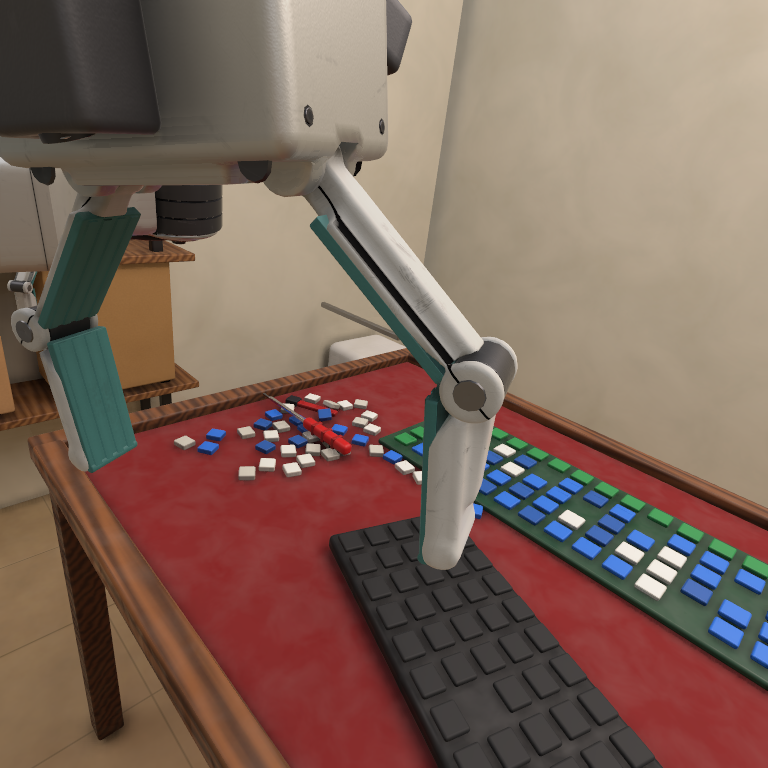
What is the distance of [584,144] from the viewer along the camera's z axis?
7.081 ft

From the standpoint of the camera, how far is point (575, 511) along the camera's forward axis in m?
0.857

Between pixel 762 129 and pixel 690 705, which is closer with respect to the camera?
pixel 690 705

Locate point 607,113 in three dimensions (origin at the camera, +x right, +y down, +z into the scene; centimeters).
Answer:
(91.4, -110.6, 207.0)

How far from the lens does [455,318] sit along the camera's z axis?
13.7 centimetres

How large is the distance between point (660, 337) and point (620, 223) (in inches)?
19.90

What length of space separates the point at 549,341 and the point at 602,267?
0.420 m

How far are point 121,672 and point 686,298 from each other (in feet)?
7.437

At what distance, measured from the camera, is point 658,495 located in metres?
0.955

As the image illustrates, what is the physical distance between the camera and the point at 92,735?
1138mm

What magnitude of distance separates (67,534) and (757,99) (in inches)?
93.19

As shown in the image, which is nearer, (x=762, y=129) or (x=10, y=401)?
(x=10, y=401)

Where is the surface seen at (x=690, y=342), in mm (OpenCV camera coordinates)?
(1229, -166, 2029)

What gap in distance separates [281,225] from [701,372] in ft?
5.922

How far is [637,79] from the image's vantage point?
6.461 feet

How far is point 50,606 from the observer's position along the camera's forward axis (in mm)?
1424

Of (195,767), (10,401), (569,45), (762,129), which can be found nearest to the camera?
(195,767)

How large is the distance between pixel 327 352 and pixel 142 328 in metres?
1.062

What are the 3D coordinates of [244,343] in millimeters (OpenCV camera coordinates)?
(-604, -175, 2191)

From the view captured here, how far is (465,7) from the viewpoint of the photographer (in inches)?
94.90

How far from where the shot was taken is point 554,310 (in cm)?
241.1

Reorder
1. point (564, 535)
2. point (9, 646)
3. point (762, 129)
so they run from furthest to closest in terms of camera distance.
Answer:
point (762, 129) → point (9, 646) → point (564, 535)

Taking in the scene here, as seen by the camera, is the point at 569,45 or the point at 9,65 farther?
the point at 569,45
